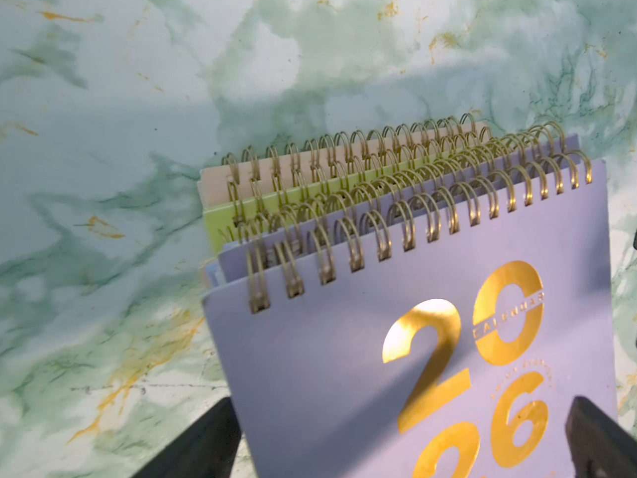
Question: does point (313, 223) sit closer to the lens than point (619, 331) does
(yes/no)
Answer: yes

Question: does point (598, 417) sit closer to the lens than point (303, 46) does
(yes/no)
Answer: yes

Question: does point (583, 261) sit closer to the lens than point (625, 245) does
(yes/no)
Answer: yes

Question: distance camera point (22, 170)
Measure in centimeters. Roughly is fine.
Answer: 15

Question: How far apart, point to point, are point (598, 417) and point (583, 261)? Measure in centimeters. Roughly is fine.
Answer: 7

